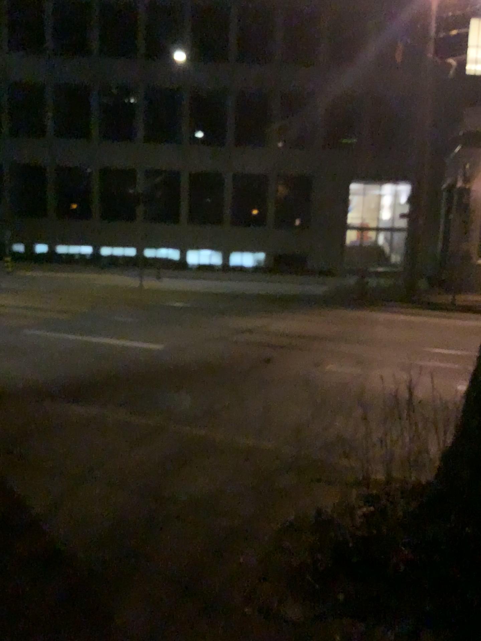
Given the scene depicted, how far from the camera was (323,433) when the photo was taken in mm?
4703

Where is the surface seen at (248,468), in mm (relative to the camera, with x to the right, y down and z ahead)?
(58, 1058, 3689)

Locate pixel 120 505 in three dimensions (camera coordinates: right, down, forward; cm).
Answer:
(-66, 106, 299)

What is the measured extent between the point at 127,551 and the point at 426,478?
5.07ft

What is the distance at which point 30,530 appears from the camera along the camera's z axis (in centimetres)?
268

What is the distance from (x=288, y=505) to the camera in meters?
3.03

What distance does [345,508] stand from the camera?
2809 millimetres

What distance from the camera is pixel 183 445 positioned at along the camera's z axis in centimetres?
413

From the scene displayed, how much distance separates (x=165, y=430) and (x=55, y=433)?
875 millimetres

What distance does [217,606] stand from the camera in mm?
2172

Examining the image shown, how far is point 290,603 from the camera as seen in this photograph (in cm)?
215

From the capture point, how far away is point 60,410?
4.94m

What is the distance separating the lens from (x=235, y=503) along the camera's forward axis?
3059mm

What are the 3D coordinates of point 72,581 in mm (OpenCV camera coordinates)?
(-721, 1156, 2332)
